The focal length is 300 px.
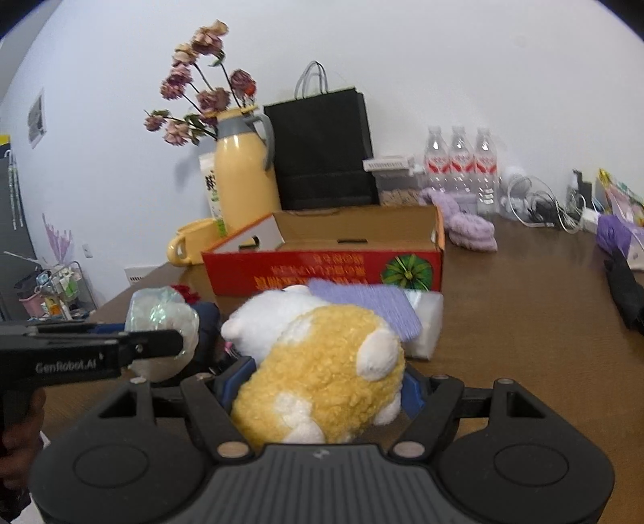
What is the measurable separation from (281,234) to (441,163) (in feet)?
1.403

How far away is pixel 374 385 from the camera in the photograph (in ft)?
0.358

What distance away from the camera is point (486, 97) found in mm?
562

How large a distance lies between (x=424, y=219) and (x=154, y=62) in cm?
113.4

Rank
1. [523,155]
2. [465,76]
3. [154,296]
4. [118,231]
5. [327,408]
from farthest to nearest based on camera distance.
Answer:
[118,231], [523,155], [465,76], [154,296], [327,408]

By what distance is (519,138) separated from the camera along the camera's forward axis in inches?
22.86

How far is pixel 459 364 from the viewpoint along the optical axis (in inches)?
9.78

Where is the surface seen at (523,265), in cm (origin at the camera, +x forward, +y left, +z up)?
(40.4, -32.5, 4.2)

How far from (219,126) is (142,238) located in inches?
32.38

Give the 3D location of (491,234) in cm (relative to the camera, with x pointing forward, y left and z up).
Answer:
(44.8, -28.8, 9.6)

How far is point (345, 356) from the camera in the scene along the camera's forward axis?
0.355ft

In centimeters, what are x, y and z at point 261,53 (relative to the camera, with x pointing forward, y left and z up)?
(66.7, 18.1, 70.6)

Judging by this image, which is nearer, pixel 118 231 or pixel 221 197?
pixel 221 197

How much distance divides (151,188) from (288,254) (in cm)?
98.6

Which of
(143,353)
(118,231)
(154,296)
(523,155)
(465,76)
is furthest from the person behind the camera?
(118,231)

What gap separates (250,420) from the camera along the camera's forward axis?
95 millimetres

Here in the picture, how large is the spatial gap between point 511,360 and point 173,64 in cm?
89.5

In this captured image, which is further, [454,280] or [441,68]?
[441,68]

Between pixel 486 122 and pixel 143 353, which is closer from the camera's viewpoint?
pixel 143 353

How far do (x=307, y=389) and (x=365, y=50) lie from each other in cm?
84.2

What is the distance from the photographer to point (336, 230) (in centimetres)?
58.0

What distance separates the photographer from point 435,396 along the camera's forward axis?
8.4cm

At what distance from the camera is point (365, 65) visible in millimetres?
622
